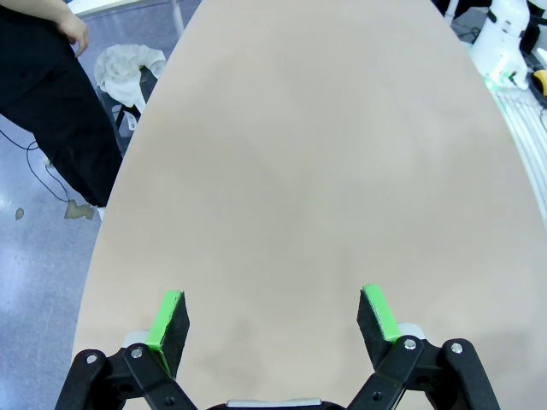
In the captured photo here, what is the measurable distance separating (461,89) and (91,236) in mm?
1525

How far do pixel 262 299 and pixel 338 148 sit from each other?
0.689 feet

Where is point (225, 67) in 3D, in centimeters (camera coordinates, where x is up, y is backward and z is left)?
(23.8, -47.3, 7.9)

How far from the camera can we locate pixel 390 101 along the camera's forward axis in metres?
0.43

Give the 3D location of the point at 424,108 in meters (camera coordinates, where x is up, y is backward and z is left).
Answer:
(0.157, -0.421, -0.234)

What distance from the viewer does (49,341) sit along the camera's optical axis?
107.1 centimetres

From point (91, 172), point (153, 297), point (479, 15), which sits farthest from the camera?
point (479, 15)

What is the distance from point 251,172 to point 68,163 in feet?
2.58

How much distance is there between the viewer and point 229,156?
0.38 metres

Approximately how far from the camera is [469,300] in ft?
0.94

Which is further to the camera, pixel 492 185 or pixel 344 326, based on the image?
pixel 492 185

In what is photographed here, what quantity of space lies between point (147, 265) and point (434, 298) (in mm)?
313

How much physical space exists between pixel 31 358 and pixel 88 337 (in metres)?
1.32

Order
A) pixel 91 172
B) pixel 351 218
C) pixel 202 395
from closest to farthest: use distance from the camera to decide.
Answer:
pixel 202 395
pixel 351 218
pixel 91 172

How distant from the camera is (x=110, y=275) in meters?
0.31

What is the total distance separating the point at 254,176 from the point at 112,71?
115.6cm

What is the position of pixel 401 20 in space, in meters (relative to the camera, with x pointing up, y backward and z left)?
(0.424, -0.561, -0.288)

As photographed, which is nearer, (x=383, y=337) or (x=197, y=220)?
(x=383, y=337)

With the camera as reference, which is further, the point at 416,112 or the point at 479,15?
the point at 479,15

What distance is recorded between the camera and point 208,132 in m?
0.40

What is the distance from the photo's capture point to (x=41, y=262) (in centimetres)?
125.0

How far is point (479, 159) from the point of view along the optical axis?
37.6 centimetres

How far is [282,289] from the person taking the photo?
304 millimetres
